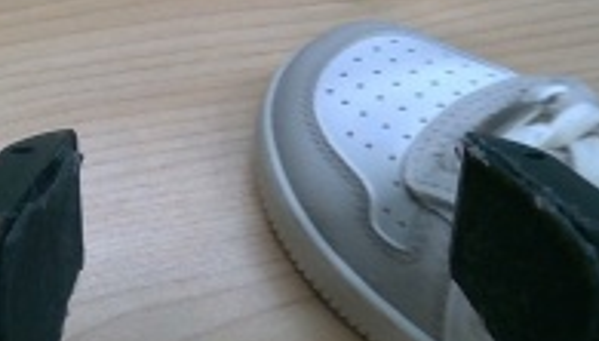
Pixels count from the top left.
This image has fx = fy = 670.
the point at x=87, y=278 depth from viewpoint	16.5cm
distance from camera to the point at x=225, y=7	22.1cm
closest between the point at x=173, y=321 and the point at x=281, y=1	The point at x=173, y=321
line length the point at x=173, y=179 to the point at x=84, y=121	3.2cm
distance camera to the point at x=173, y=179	18.4cm
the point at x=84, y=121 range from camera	18.7cm
